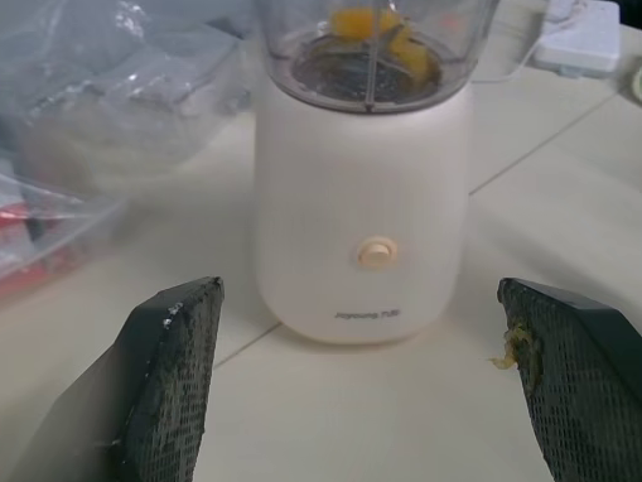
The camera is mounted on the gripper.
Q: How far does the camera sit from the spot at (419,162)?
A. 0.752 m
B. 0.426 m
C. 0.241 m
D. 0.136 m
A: C
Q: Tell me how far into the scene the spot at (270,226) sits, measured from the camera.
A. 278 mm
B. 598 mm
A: A
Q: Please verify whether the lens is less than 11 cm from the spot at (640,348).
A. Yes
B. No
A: A
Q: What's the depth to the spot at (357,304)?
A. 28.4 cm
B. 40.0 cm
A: A
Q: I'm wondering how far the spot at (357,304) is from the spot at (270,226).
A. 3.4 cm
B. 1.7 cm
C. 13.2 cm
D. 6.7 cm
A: D
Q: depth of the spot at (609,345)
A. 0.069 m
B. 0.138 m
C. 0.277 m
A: A
